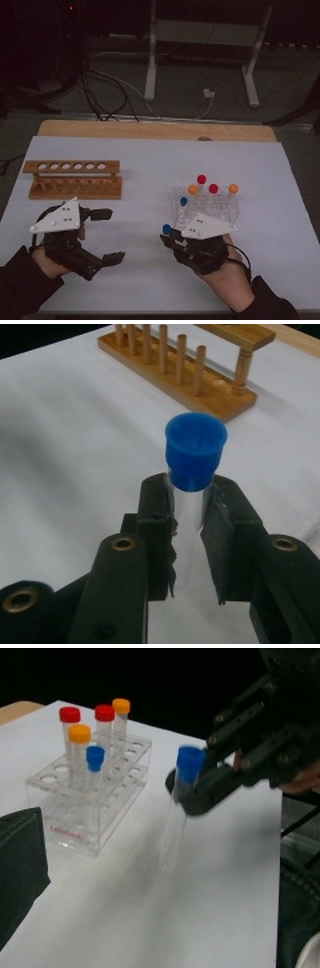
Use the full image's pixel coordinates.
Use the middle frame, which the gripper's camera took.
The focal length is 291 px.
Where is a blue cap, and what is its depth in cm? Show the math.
Position in the image: (196, 448)
Edge pixels: (196, 412), (196, 491)
Span in the image = 491 − 412 = 79 px
Actual span ≈ 1.9 cm
Depth = focal length × actual span ÷ span in the image = 291 × 1.9 ÷ 79 = 7.0 cm
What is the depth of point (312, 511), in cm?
25.3
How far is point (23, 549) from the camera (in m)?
0.23
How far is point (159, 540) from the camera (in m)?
0.08
